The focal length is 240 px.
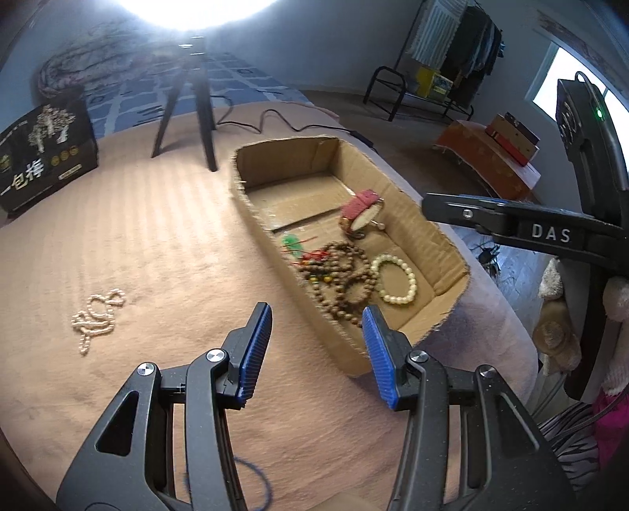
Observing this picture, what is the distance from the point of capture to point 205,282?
0.215 m

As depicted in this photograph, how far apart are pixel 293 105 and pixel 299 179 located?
335mm

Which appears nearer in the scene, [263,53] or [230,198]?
[230,198]

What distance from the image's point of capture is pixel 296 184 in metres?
0.320

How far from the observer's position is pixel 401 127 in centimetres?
156.6

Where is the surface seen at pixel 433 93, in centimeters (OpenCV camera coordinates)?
(103.3, -135.6, 162.0)

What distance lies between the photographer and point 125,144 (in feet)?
1.019

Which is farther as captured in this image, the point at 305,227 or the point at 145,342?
the point at 305,227

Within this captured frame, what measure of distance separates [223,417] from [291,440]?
14.5 cm

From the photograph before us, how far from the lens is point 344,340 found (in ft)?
0.507

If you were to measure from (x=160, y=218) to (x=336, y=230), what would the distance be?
8.47 inches

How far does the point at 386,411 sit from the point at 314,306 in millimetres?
128

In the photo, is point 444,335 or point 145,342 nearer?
point 145,342

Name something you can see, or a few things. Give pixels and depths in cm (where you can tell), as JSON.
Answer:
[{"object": "pearl necklace", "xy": [98, 316]}, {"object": "box", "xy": [291, 157], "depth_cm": 30.5}]

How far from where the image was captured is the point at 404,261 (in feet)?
0.933

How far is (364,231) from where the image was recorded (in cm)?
29.6

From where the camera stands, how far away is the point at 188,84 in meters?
0.566

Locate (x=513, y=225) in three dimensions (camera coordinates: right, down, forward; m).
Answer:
(0.094, -0.011, 0.087)
